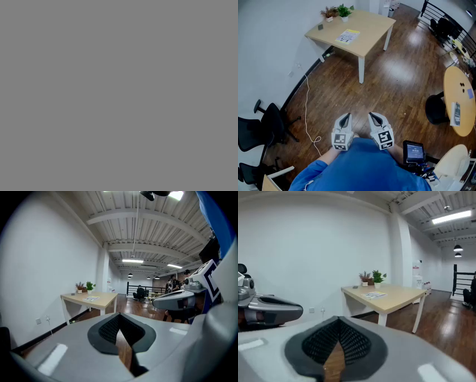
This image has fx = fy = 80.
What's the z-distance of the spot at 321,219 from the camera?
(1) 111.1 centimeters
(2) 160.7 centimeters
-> 1
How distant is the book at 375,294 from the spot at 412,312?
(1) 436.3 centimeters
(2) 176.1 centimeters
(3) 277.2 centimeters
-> 2
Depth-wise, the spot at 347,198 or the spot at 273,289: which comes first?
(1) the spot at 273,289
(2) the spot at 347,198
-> 1
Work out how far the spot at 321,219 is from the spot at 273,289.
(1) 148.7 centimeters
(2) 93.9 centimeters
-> 1
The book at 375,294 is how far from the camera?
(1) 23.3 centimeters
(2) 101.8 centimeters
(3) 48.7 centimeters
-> 2
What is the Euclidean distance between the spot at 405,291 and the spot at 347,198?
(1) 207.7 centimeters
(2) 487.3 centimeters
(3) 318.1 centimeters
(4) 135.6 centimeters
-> 1
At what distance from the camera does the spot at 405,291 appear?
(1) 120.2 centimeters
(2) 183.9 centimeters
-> 1
